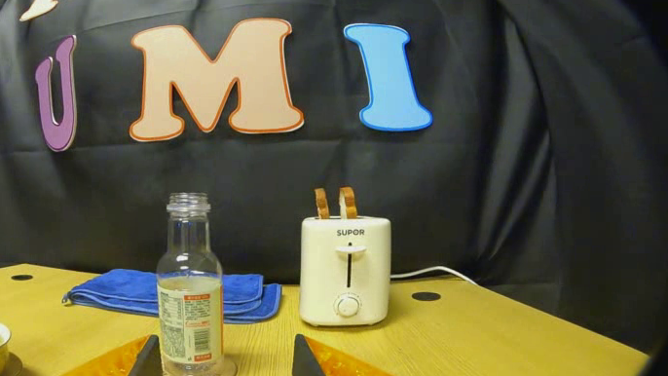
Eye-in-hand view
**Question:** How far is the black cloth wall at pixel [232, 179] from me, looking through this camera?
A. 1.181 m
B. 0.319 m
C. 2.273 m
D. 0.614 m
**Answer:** D

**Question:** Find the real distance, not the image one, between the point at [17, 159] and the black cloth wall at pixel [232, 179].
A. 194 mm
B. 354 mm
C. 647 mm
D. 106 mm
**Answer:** C

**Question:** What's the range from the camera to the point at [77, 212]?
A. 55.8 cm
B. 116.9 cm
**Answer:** A

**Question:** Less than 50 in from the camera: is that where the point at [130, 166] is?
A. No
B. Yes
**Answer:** B

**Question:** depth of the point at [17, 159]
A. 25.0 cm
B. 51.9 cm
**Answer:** B

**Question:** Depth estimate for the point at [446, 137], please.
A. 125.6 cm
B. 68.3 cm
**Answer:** B

